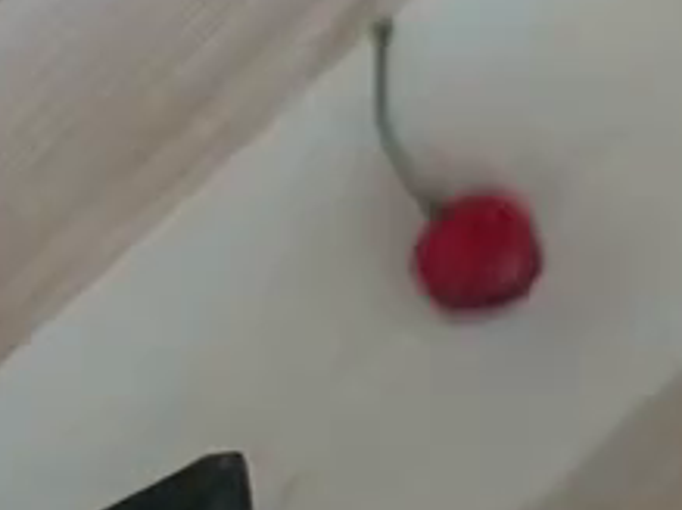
<question>camera to the spot at pixel (256, 73) distance pls
Use a full sentence.</question>
<answer>The distance between the lens and the spot at pixel (256, 73) is 180 mm.</answer>
<question>How far does the spot at pixel (272, 486) sit from the spot at pixel (680, 1)? Use a full sentence.</question>
<answer>The straight-line distance between the spot at pixel (680, 1) and the spot at pixel (272, 486) is 118 mm.</answer>
<question>At what distance from the camera does the spot at pixel (344, 7) appear? Use a full sentence.</question>
<answer>The range from the camera to the spot at pixel (344, 7) is 177 mm.</answer>
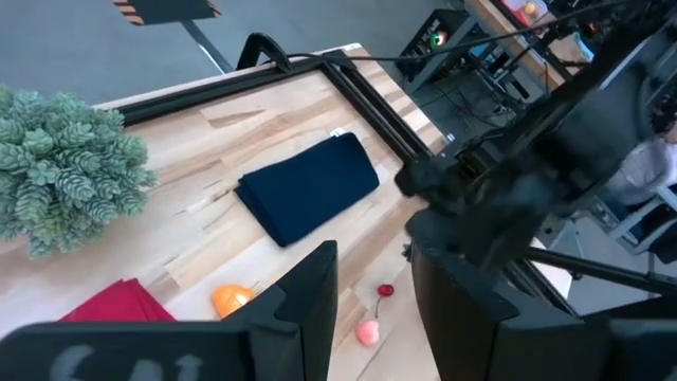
<question>camera to the spot at pixel (629, 143) distance pls
Use a full sentence.</question>
<answer>The distance between the lens and the spot at pixel (629, 143) is 296 mm.</answer>
<question>How far does the spot at pixel (211, 309) sit from the spot at pixel (439, 106)? Use a full sentence.</question>
<answer>The straight-line distance between the spot at pixel (439, 106) and the spot at pixel (211, 309) is 2418 mm.</answer>
<question>At what distance from the camera does the spot at pixel (397, 18) appear? Use a full sentence.</question>
<answer>The range from the camera to the spot at pixel (397, 18) is 3281 mm.</answer>
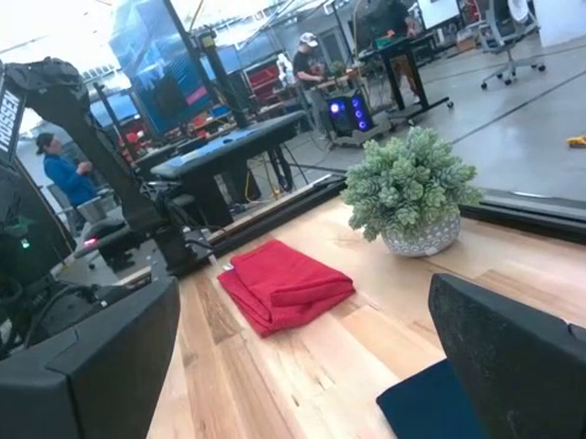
<question>camera to the spot at pixel (180, 59) distance pls
Use a full sentence.</question>
<answer>The distance between the lens and the spot at pixel (180, 59) is 1042 mm.</answer>
<question>How far does the spot at pixel (180, 59) sit from the spot at pixel (465, 101)? Use a full sentence.</question>
<answer>The straight-line distance between the spot at pixel (465, 101) and the spot at pixel (180, 59) is 4353 mm.</answer>
<question>At what distance from the camera does the spot at pixel (120, 254) appear? Use a full sentence.</question>
<answer>The range from the camera to the spot at pixel (120, 254) is 1077 mm.</answer>
